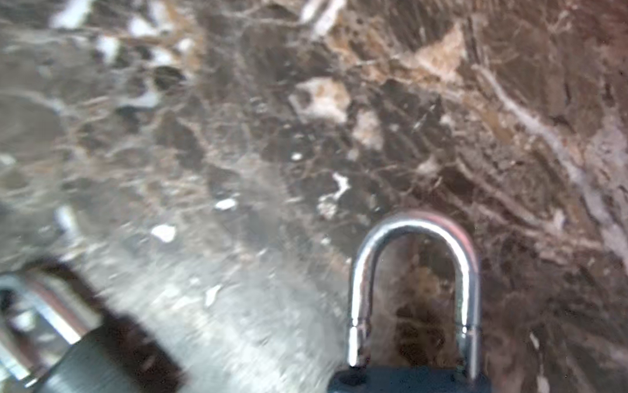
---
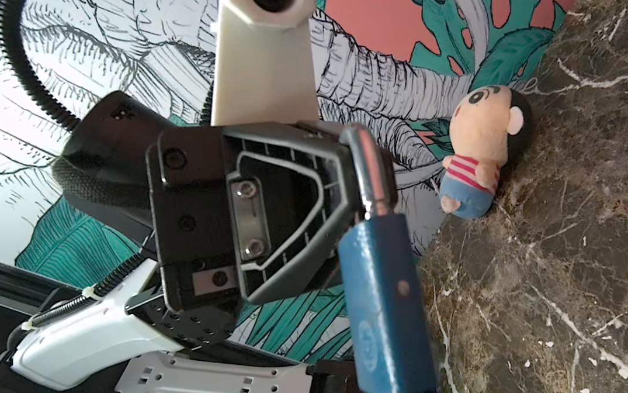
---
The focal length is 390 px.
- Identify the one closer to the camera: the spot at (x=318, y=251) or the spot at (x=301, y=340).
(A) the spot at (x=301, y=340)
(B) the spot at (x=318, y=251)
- B
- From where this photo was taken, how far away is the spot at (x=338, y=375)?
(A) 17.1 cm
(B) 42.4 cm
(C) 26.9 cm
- B
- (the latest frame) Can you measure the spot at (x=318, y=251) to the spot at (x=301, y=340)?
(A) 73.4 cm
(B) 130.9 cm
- A
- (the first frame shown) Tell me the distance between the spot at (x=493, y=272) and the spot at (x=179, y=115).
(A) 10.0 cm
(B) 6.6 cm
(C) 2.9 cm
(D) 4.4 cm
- A
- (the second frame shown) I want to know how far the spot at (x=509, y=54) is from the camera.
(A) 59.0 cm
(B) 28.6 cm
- A
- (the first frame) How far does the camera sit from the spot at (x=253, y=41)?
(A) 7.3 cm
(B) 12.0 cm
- B
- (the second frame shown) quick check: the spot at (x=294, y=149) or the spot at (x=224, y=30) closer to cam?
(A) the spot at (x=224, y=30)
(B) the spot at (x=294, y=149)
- B
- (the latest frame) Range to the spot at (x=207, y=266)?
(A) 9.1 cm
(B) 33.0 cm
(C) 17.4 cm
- C
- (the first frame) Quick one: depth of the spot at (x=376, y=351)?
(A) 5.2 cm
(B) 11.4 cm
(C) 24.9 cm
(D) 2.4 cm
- B
